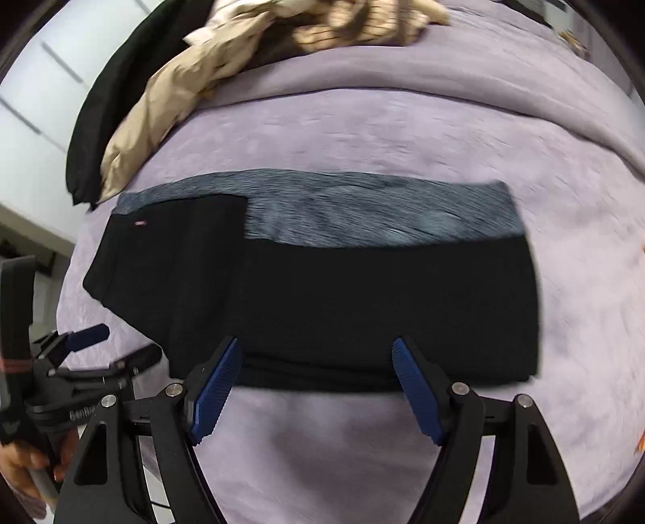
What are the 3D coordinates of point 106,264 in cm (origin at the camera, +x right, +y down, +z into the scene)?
(-35.1, -1.7, 30.3)

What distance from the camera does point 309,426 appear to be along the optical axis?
0.538 ft

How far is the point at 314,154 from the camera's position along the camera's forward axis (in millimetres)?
241

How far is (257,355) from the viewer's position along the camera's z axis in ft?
0.623

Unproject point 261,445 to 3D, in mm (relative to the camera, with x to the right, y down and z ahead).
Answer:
(-46, 142, 167)

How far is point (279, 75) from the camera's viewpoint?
0.291 metres

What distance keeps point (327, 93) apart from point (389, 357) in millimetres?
325

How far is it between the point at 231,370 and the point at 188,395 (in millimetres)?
31

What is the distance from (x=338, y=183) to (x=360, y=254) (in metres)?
0.075

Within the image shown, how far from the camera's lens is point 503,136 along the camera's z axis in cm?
18.3

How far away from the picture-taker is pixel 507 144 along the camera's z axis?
18.0 cm

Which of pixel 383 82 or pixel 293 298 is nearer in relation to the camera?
pixel 293 298

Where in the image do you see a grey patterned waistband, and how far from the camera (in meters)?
(363, 210), 0.192 meters

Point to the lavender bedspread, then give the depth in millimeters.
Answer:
(403, 121), 222 millimeters

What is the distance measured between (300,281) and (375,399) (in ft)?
0.357

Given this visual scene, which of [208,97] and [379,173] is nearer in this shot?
[379,173]

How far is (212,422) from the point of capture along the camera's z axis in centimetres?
7.3

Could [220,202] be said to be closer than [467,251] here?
No

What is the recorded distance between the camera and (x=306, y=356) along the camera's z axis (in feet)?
0.593
